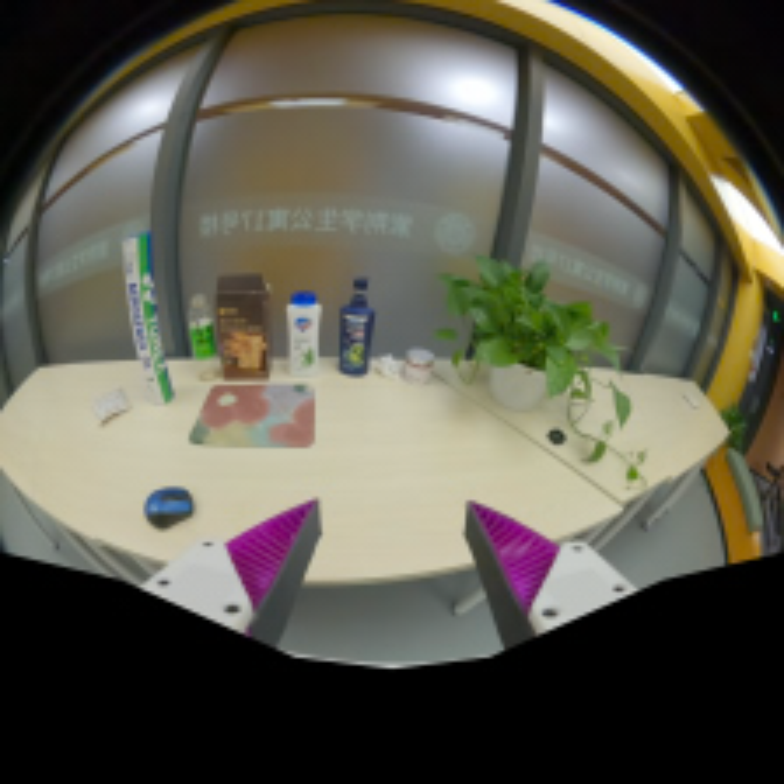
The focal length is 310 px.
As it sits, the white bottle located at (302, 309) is 8 in tall.
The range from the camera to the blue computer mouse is 13 in.
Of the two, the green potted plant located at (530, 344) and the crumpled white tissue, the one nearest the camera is the green potted plant.
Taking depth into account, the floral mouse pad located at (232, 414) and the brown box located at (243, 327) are 8 in apart.
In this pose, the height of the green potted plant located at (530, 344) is 12 in.
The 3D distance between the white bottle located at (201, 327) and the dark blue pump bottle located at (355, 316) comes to 14 in.
